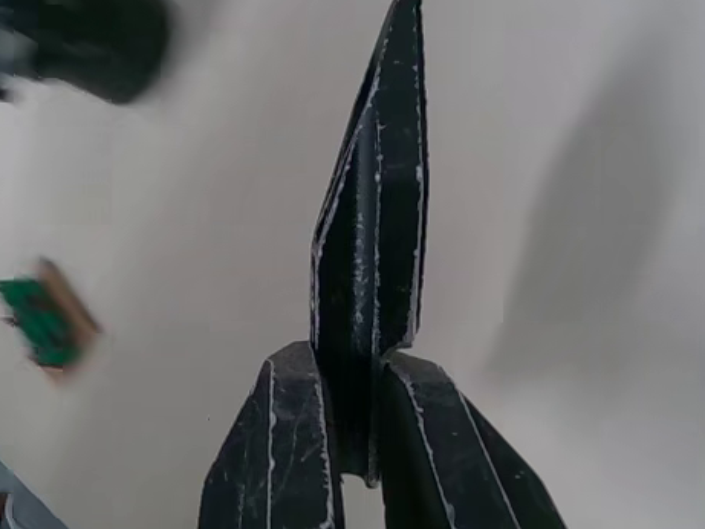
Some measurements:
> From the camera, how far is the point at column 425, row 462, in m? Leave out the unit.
0.067
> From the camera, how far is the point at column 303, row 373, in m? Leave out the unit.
0.083
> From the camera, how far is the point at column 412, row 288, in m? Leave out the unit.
0.090
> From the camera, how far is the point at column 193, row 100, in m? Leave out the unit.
0.215
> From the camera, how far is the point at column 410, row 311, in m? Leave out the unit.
0.091
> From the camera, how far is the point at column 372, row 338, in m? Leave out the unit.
0.090
